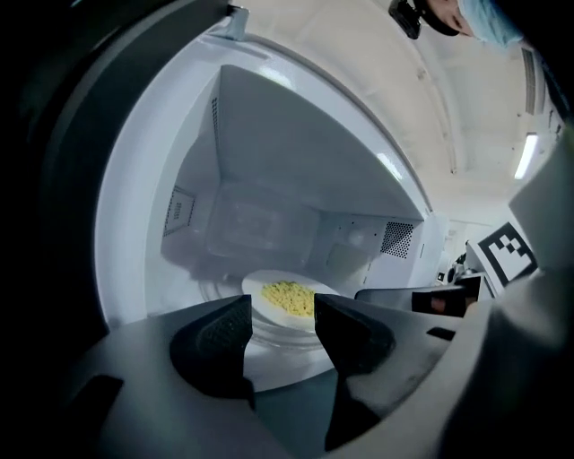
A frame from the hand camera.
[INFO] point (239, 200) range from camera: 12 inches
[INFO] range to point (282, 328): 4 inches
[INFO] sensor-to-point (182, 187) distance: 5 inches
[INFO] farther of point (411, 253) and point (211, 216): point (211, 216)
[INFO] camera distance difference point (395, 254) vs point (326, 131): 5 inches
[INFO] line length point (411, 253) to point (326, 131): 9 inches
